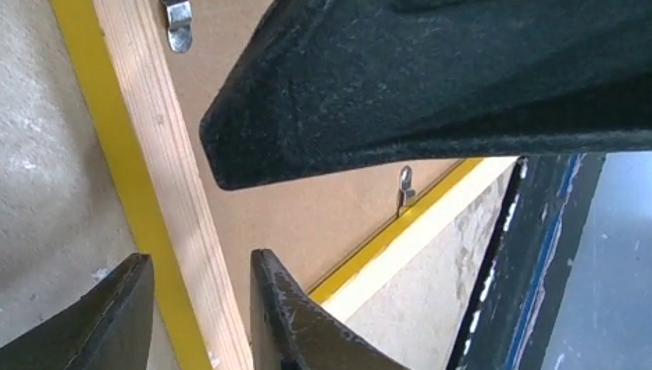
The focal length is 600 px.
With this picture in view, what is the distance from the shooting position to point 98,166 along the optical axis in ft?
0.504

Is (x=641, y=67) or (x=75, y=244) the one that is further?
(x=75, y=244)

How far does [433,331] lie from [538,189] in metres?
0.124

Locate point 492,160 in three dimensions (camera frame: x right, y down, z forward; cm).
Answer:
(7.9, -1.2, 30.4)

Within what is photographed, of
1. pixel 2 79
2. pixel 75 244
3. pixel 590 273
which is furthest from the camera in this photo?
pixel 590 273

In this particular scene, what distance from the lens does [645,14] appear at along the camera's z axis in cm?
8.1

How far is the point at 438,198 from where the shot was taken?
26.5 cm

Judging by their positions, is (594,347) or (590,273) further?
(594,347)

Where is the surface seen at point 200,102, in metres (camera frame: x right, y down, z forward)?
(-0.037, -0.024, 0.173)

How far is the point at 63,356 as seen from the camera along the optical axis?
0.077m

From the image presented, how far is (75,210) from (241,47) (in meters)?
0.070

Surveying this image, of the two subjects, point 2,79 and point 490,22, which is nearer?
point 490,22

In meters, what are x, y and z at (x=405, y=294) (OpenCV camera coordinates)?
(0.036, 0.051, 0.292)

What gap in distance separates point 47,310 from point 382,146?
109mm

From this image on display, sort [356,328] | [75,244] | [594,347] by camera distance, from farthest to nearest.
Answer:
[594,347]
[356,328]
[75,244]

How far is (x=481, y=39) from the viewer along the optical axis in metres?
0.079

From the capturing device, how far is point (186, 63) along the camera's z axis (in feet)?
0.547

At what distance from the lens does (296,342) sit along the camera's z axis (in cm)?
8.8

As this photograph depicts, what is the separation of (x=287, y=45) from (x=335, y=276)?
15.9cm

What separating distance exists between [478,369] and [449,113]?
0.307 meters

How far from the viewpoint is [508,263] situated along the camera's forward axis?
1.219 feet

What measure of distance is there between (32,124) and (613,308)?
1.710 ft

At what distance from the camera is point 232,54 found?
17.9cm
